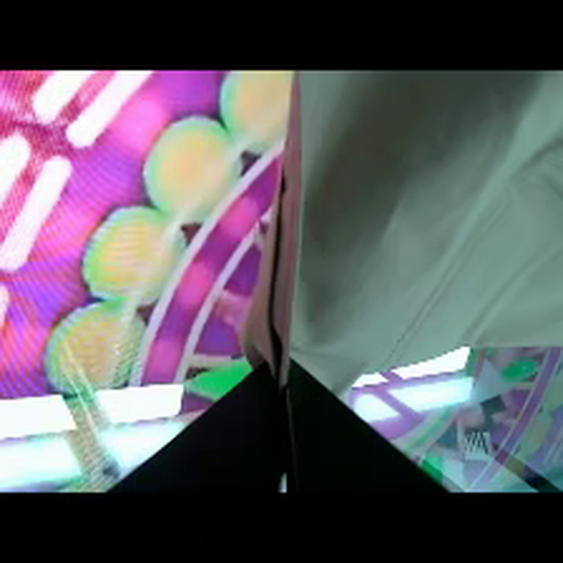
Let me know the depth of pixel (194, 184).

Roughly 0.188 meters

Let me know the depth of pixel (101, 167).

Roughly 0.171 meters

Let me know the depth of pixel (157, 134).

Roughly 0.176 meters

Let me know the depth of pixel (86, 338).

Roughly 0.191 meters

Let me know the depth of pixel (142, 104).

Roughly 0.170 meters

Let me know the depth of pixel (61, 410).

Roughly 0.197 meters

